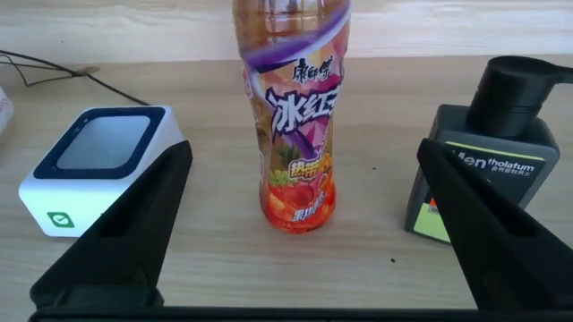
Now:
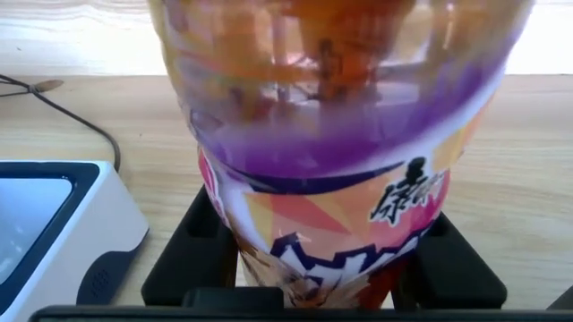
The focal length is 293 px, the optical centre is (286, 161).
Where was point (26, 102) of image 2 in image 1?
[73, 84]
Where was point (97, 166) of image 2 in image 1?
[163, 108]
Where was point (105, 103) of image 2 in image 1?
[137, 82]
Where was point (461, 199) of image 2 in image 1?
[403, 134]
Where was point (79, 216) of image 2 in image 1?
[158, 133]
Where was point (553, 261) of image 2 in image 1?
hidden
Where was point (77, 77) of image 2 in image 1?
[109, 64]
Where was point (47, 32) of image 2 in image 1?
[87, 27]
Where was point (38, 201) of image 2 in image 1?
[126, 131]
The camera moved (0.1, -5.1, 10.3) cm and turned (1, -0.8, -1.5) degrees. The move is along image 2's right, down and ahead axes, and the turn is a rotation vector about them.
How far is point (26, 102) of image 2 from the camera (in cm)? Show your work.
Same point in image 1: (73, 84)
Lens distortion: small
Corrected for the turn = (73, 84) rotated by (-1, 0.8, 1.5) degrees = (82, 85)
Disparity in x = 82 - 26 = 56 px
Pixels from centre = 82 - 286 = -204 px
Depth = (focal length × move right - pixels from centre × move ahead) / disparity = (293 × 0.1 - (-204) × 10.3) / 56 = (29.3 - (-2101.2)) / 56 = 2130.5 / 56 = 38.0 cm
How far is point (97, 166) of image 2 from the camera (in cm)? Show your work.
Same point in image 1: (163, 108)
Lens distortion: small
Corrected for the turn = (163, 108) rotated by (-1, 0.8, 1.5) degrees = (169, 110)
Disparity in x = 169 - 97 = 72 px
Pixels from centre = 169 - 286 = -117 px
Depth = (focal length × move right - pixels from centre × move ahead) / disparity = (293 × 0.1 - (-117) × 10.3) / 72 = (29.3 - (-1205.1)) / 72 = 1234.4 / 72 = 17.1 cm
